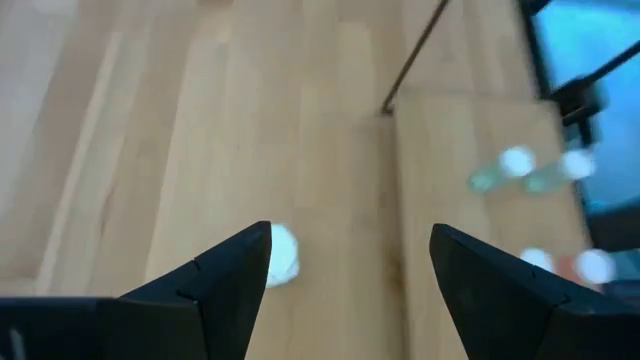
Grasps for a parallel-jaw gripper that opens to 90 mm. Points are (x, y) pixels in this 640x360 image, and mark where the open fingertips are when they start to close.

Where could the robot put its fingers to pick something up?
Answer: [[484, 151], [513, 193]]

